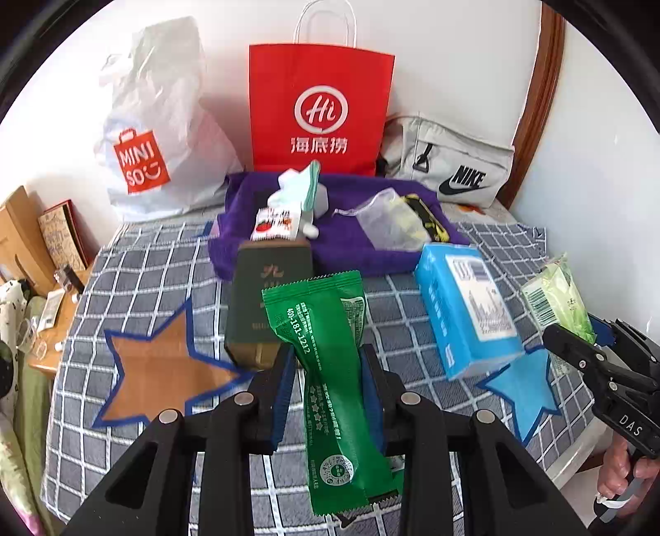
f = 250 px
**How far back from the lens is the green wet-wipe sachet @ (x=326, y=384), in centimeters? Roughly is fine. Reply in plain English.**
In camera coordinates, the green wet-wipe sachet @ (x=326, y=384) has a depth of 11 centimeters.

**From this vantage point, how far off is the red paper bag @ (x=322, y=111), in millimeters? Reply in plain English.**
The depth of the red paper bag @ (x=322, y=111) is 335 millimeters.

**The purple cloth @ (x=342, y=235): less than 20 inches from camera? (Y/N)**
Y

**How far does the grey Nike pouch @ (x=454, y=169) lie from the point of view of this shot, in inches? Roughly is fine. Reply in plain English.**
Seen from the camera, the grey Nike pouch @ (x=454, y=169) lies at a depth of 17 inches.

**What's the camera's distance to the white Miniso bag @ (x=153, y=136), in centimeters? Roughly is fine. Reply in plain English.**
From the viewpoint of this photo, the white Miniso bag @ (x=153, y=136) is 23 centimeters away.

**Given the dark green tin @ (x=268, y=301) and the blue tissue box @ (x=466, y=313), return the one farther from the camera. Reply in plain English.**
Of the dark green tin @ (x=268, y=301) and the blue tissue box @ (x=466, y=313), the more distant from the viewpoint is the blue tissue box.

